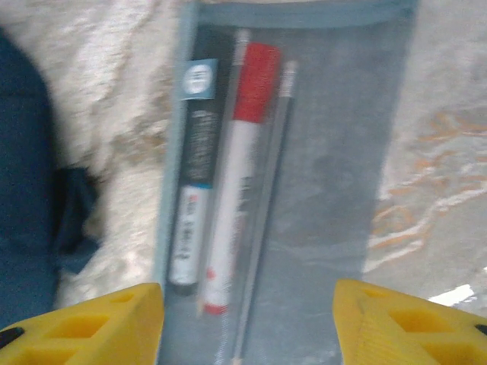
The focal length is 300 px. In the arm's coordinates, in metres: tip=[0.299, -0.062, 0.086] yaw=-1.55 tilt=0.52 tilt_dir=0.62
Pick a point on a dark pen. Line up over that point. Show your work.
Dark pen: at (199, 152)
Going straight down, the gripper lands at: (288, 243)
Gap right in the image ~ -0.050 m
Gap up in the image ~ 0.050 m
Image right, in the arm's axes = (cos(yaw), sin(yaw)) = (cos(-1.55), sin(-1.55)) = (0.021, -1.000)
Image up, in the arm's axes = (-sin(yaw), cos(yaw)) = (1.000, 0.021)
Move = gap right * image right + gap up * image up = -0.050 * (0.021, -1.000) + 0.050 * (1.000, 0.021) = (0.049, 0.051) m
Goal = tip + move = (0.299, -0.062) + (0.049, 0.051) = (0.348, -0.011) m
Length of the move = sqrt(0.049**2 + 0.051**2) = 0.071 m
Lined up before the move (within 0.02 m)? 0.071 >= 0.02, so no
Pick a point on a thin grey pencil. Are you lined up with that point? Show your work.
Thin grey pencil: at (269, 190)
Going straight down, the gripper lands at: (288, 243)
Gap right in the image ~ -0.010 m
Gap up in the image ~ 0.028 m
Image right, in the arm's axes = (cos(yaw), sin(yaw)) = (cos(-1.55), sin(-1.55)) = (0.021, -1.000)
Image up, in the arm's axes = (-sin(yaw), cos(yaw)) = (1.000, 0.021)
Move = gap right * image right + gap up * image up = -0.010 * (0.021, -1.000) + 0.028 * (1.000, 0.021) = (0.028, 0.011) m
Goal = tip + move = (0.299, -0.062) + (0.028, 0.011) = (0.327, -0.051) m
Length of the move = sqrt(0.028**2 + 0.011**2) = 0.030 m
Lined up (within 0.02 m)? 0.030 >= 0.02, so no
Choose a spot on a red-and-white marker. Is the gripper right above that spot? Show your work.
Red-and-white marker: at (243, 152)
Going straight down, the gripper lands at: (288, 243)
Gap right in the image ~ -0.024 m
Gap up in the image ~ 0.050 m
Image right, in the arm's axes = (cos(yaw), sin(yaw)) = (cos(-1.55), sin(-1.55)) = (0.021, -1.000)
Image up, in the arm's axes = (-sin(yaw), cos(yaw)) = (1.000, 0.021)
Move = gap right * image right + gap up * image up = -0.024 * (0.021, -1.000) + 0.050 * (1.000, 0.021) = (0.049, 0.025) m
Goal = tip + move = (0.299, -0.062) + (0.049, 0.025) = (0.348, -0.037) m
Length of the move = sqrt(0.049**2 + 0.025**2) = 0.055 m
Lined up (within 0.02 m)? 0.055 >= 0.02, so no
